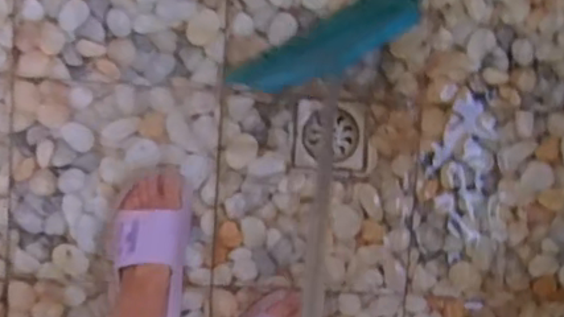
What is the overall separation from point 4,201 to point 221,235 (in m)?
0.34

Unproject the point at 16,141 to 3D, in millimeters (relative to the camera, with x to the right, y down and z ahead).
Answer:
(-409, -26, 1186)

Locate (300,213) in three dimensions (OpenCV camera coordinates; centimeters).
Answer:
(3.0, 8.7, 120.0)

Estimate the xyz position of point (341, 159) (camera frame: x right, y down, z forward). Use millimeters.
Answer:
(95, 1, 1189)

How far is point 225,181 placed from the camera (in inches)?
46.98

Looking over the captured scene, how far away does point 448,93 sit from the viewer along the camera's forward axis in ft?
3.90

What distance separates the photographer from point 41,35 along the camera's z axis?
3.788 ft

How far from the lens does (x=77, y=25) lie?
1154 millimetres

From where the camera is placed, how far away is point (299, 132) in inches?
46.59

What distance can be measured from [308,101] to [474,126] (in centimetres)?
27.5

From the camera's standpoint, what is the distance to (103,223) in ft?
3.95

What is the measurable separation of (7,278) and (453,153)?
0.73 meters

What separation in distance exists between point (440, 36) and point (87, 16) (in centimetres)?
54.6

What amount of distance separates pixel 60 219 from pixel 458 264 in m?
0.65

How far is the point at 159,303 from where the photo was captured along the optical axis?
1.10m

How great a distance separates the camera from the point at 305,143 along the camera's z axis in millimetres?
1184

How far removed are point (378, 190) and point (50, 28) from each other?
565 mm

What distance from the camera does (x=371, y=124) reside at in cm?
118.5
